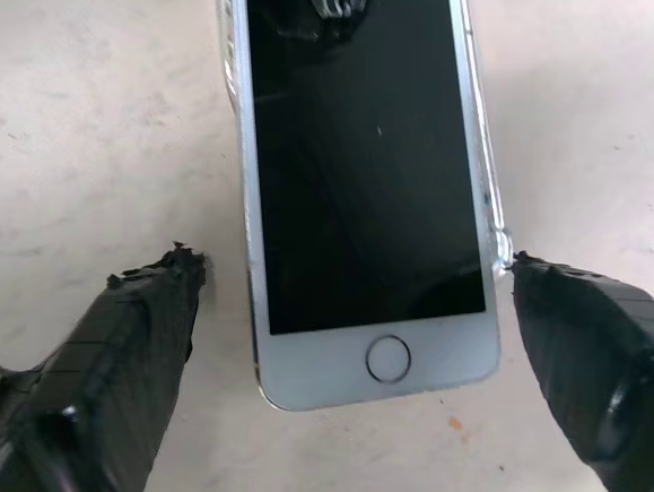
Question: From the camera, how far is point (x=363, y=393)?
Answer: ~0.097 m

Question: From the camera, how far is point (x=460, y=18)?
Answer: ~0.109 m

Question: how far is it point (x=137, y=126) to point (x=651, y=105)
Answer: ~0.146 m

Question: How far apart are point (x=101, y=135) and point (x=363, y=393) in real space, point to point?
Answer: ~0.083 m

Question: Please tell me the depth of point (x=132, y=359) as seen from the camera.
Answer: ~0.065 m

Question: Check whether point (x=137, y=126) lies at a greater depth than point (x=651, y=105).
Answer: No

